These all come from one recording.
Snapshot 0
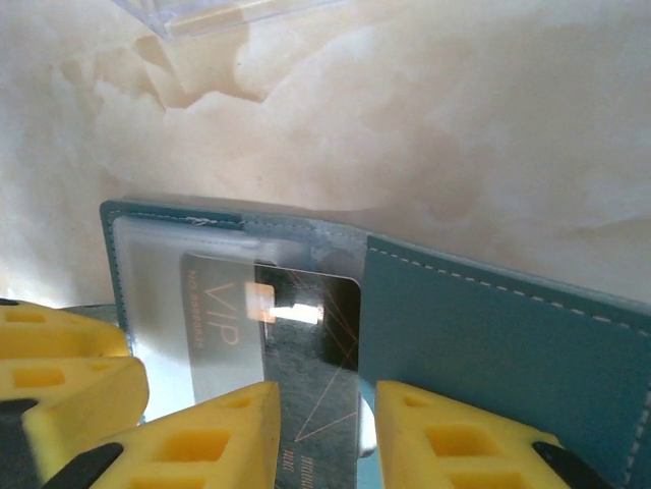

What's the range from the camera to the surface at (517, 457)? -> Its depth is about 5.9 cm.
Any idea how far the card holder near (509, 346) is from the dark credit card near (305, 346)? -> I'd say 5.2 cm.
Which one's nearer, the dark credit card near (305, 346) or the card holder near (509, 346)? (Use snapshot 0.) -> Going with the card holder.
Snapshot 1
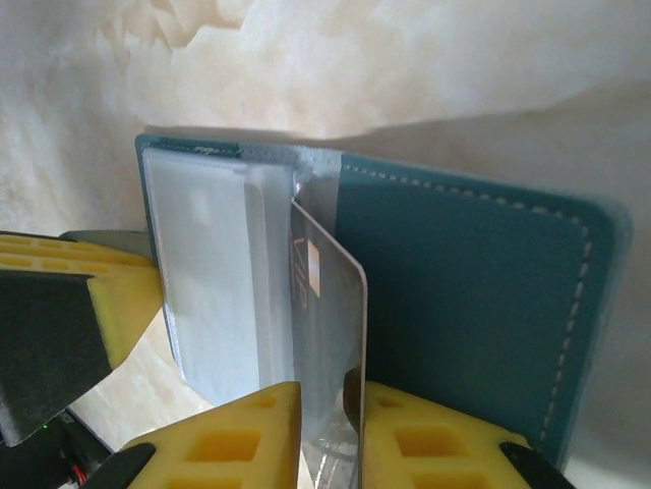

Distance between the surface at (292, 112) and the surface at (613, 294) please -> That's roughly 8.4 cm.
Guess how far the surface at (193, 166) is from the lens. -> Maybe 12.2 cm.
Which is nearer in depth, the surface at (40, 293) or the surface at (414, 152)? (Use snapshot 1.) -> The surface at (414, 152) is the nearer one.
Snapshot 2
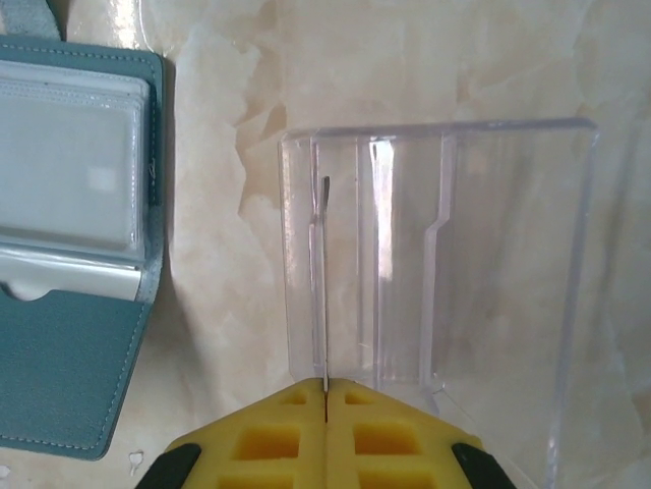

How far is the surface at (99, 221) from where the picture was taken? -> It's 15.6 cm away.
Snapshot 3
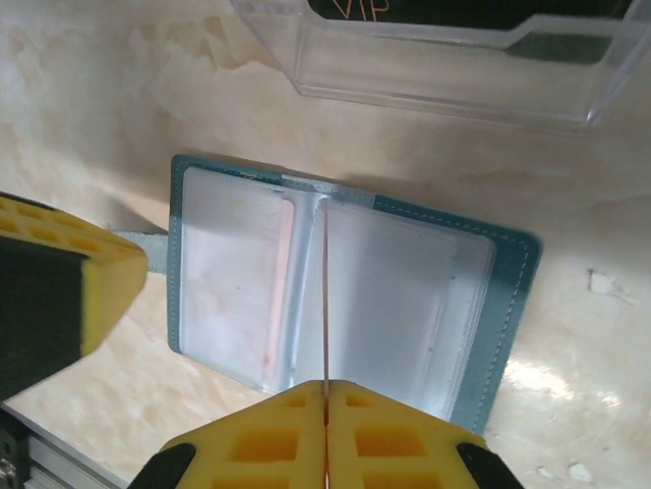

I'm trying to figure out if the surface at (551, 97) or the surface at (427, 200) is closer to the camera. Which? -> Should be the surface at (551, 97).
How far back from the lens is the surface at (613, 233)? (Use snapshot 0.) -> Depth: 8.0 cm.
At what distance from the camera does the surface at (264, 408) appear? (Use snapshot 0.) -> Maybe 7.7 cm.
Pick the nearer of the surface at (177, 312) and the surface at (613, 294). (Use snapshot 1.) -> The surface at (613, 294), it seems.
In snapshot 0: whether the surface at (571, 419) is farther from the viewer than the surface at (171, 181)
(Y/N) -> N
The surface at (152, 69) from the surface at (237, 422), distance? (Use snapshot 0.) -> Roughly 10.2 cm in a straight line.
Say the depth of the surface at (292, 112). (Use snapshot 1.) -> 10.8 cm.
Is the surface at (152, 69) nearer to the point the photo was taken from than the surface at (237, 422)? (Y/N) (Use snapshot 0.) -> N
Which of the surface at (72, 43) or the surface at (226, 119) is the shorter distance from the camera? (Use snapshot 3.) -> The surface at (226, 119) is in front.
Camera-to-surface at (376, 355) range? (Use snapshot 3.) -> Its depth is about 15.3 cm.
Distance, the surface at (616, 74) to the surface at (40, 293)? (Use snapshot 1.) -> Best guess: 15.4 cm.
